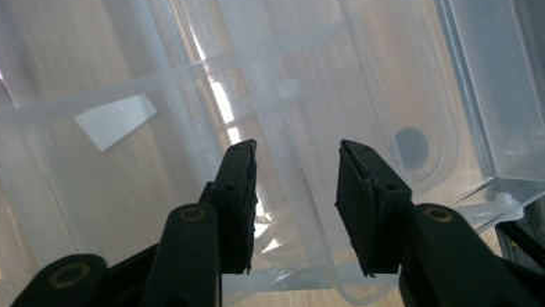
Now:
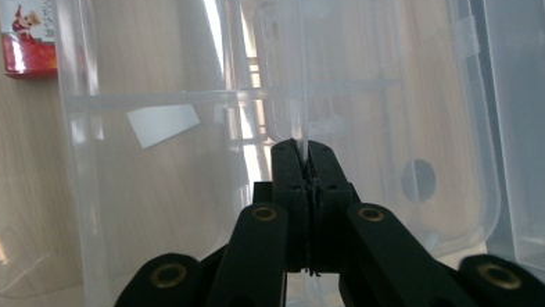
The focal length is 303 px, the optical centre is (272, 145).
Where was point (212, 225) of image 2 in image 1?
hidden
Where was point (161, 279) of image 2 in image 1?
on the gripper
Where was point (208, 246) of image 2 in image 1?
hidden
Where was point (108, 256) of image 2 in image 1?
hidden
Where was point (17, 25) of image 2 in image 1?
out of view
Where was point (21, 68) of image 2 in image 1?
out of view
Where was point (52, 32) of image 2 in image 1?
out of view
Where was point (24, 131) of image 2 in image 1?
out of view
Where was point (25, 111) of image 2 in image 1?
out of view
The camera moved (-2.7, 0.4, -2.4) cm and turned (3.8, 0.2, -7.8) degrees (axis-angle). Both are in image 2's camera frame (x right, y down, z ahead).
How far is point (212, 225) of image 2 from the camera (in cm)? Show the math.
Same point in image 1: hidden, so can't triangulate
Depth by eye ≈ 26.6 cm
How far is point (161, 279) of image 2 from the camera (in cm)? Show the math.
Same point in image 1: it moves with the camera, so can't triangulate
Depth by eye ≈ 5.6 cm
